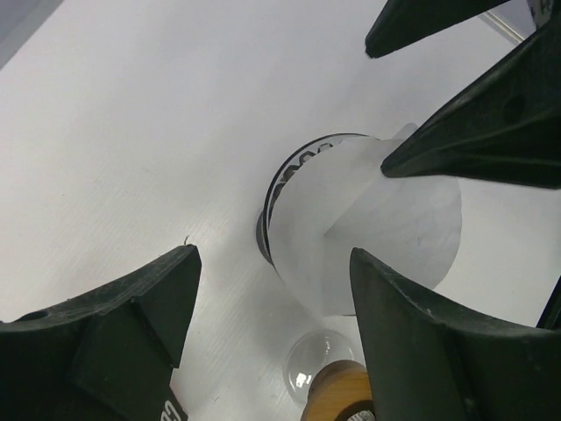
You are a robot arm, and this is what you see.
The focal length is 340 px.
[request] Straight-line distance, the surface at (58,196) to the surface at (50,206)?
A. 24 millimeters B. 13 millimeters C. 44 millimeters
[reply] B
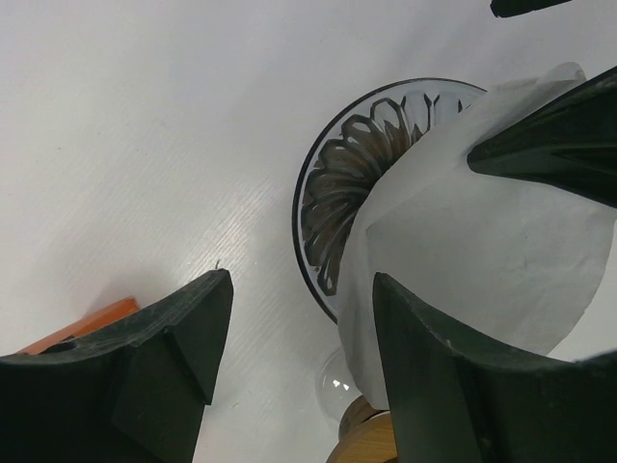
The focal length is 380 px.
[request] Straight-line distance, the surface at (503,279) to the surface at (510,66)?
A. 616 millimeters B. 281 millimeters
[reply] B
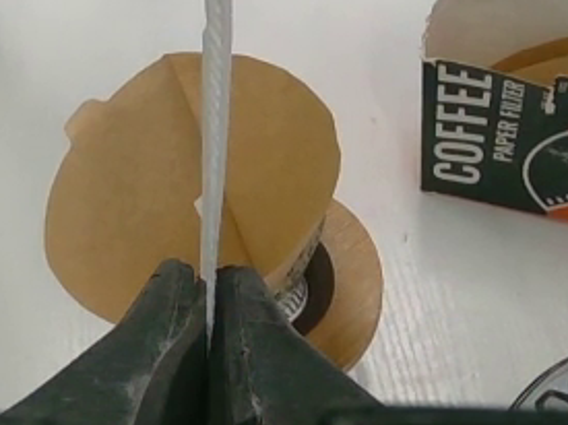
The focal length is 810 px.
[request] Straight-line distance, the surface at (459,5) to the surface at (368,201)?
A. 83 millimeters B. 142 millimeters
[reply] B
